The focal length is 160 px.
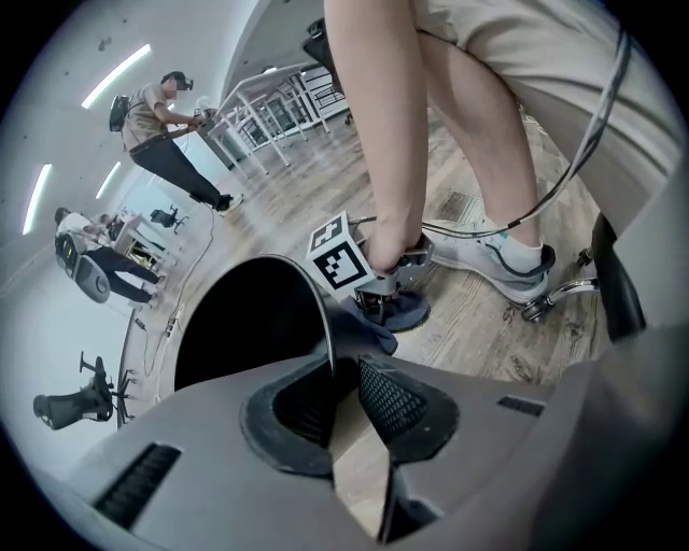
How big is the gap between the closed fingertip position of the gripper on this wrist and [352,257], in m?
0.11

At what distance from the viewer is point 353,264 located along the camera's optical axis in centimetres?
19.4

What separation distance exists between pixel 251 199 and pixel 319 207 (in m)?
0.85

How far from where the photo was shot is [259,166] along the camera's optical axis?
1.33 m

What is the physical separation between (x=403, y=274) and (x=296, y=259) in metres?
0.39

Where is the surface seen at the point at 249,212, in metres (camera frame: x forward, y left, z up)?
(0.965, 0.657, 0.427)

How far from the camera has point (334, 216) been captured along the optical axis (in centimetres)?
57.3

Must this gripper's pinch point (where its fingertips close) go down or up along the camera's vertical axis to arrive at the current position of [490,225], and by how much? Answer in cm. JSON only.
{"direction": "up", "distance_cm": 13.5}

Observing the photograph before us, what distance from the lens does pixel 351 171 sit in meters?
0.71

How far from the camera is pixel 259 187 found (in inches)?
46.75

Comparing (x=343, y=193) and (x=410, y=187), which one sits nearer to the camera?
(x=410, y=187)

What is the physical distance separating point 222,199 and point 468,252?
5.472ft

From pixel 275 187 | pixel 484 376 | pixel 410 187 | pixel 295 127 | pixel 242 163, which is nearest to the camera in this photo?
pixel 410 187

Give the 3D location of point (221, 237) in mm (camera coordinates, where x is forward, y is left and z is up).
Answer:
(980, 894, 273)

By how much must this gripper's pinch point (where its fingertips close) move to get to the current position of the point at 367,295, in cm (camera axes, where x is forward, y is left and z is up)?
(13.1, -2.4, 2.3)

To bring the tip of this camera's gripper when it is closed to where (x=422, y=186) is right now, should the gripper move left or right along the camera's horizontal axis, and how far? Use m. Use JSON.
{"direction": "right", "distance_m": 0.084}

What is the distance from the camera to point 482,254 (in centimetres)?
22.7

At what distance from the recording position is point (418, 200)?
0.585 feet

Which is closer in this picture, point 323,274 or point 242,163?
point 323,274

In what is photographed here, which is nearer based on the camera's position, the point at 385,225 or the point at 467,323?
the point at 385,225

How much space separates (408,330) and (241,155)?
4984mm

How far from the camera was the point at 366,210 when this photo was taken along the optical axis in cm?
52.6

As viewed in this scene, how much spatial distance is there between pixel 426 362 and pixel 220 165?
5.78 m

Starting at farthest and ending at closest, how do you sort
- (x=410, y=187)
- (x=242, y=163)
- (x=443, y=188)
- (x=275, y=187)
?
(x=242, y=163)
(x=275, y=187)
(x=443, y=188)
(x=410, y=187)

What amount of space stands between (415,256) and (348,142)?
48.82 inches

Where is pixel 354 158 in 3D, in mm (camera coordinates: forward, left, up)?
(790, -47, 651)

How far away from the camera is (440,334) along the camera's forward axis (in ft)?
0.89
